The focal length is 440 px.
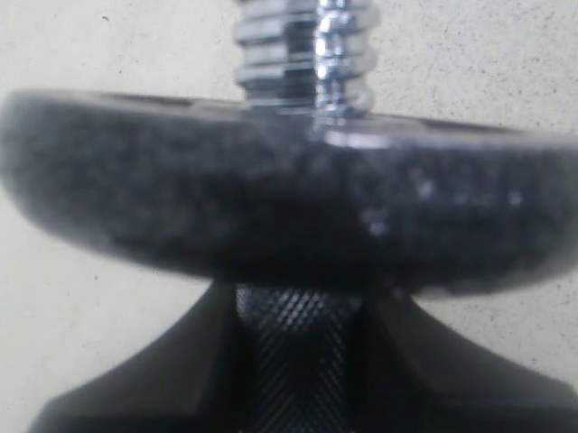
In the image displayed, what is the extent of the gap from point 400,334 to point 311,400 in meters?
0.026

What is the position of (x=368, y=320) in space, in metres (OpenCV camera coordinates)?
(0.017, 0.026, 0.092)

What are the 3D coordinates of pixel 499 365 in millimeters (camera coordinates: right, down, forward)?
(33, 26, 69)

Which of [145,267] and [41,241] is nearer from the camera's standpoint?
[145,267]

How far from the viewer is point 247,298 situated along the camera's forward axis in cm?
9.8

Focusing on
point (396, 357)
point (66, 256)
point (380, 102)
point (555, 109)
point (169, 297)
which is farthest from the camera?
point (66, 256)

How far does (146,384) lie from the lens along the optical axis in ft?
0.208

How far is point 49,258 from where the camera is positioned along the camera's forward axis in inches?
10.17

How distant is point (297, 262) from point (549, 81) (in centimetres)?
11.2

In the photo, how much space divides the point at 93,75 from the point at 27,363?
0.170 metres

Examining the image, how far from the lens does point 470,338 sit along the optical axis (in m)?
0.152

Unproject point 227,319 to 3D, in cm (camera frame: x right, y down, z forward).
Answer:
(-1.2, 2.5, 9.1)

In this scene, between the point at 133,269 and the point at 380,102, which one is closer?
the point at 380,102

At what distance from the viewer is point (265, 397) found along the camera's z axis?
0.307 feet

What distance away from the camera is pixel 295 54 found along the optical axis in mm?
93

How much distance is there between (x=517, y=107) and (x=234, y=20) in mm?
129

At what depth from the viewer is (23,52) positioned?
0.944 feet

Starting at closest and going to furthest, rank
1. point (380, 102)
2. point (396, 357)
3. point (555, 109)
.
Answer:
point (396, 357)
point (555, 109)
point (380, 102)

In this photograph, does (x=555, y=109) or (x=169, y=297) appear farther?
(x=169, y=297)

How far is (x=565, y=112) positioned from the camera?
0.144m

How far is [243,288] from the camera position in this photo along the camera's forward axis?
9.9cm

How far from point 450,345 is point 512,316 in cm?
8.4

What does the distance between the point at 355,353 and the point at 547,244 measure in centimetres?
8.5
